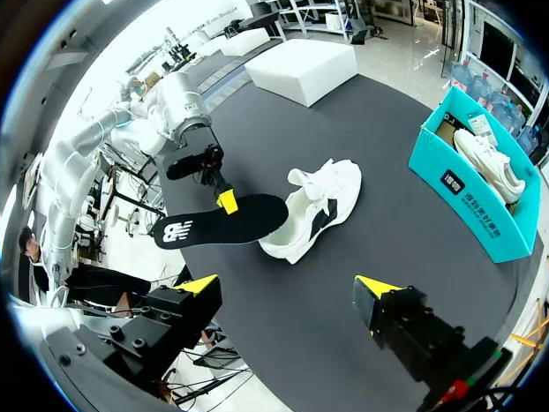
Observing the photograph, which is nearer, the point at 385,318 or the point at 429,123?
the point at 385,318

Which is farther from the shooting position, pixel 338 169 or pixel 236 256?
pixel 236 256

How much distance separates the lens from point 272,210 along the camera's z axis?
0.357 metres

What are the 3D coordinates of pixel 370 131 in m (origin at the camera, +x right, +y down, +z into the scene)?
(0.281, -0.225, 0.468)

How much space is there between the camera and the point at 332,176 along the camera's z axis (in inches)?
14.67

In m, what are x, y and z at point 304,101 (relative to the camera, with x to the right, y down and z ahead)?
(0.100, -0.369, 0.569)

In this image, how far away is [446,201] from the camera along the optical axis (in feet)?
1.047

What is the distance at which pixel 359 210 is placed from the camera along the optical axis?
0.409m

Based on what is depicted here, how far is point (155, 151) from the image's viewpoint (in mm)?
358

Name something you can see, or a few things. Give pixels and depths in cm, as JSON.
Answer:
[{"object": "insole", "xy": [222, 223], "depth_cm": 31.6}]

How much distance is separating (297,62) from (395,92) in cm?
37.7

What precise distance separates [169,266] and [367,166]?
6.302 feet

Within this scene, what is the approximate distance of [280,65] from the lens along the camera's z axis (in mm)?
535

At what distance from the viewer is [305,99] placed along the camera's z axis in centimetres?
55.8

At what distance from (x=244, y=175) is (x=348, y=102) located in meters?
0.440

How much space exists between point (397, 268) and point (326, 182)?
0.254 metres

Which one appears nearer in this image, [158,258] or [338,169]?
[338,169]

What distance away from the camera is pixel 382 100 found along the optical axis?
0.490 m
